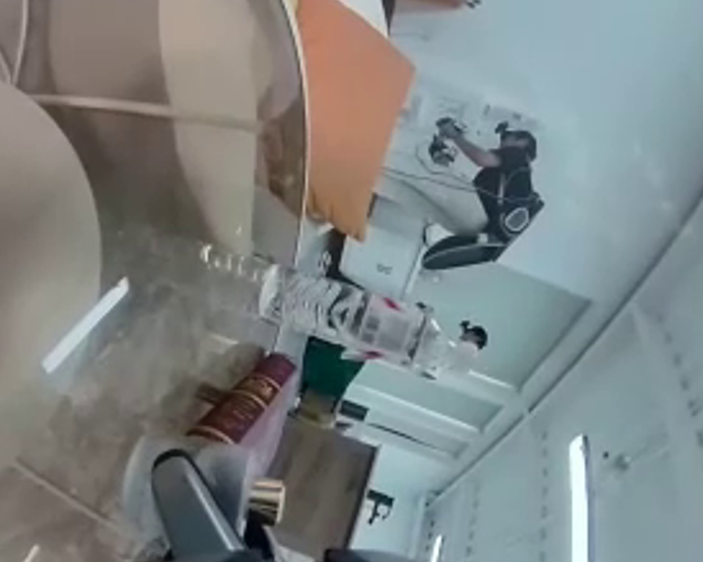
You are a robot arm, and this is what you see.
**Question:** Which is further off, the spot at 70,242 or the spot at 293,101?
(A) the spot at 293,101
(B) the spot at 70,242
**Answer:** (B) the spot at 70,242

**Question:** Estimate the camera's range to the spot at 478,88.
(A) 8945 mm
(B) 4994 mm
(C) 2788 mm
**Answer:** (C) 2788 mm

**Question:** Report the depth value at the spot at 398,75.
(A) 620 mm
(B) 1041 mm
**Answer:** (B) 1041 mm

**Question:** Check the photo: how much farther is the spot at 534,42 than the spot at 203,109?
(A) 4354 mm
(B) 2143 mm
**Answer:** (B) 2143 mm

